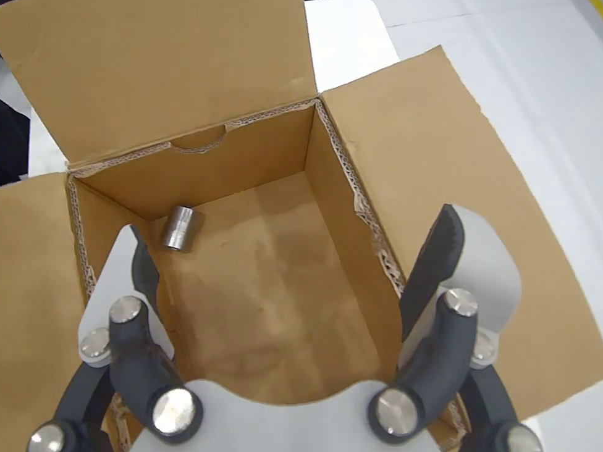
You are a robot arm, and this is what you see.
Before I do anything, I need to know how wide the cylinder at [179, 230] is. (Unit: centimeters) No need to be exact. 4 centimeters
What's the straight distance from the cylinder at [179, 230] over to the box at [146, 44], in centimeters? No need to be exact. 21 centimeters
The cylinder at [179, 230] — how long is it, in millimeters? 54 millimeters
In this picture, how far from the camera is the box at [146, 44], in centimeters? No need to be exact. 22 centimeters
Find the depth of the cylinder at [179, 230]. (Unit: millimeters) 356 millimeters
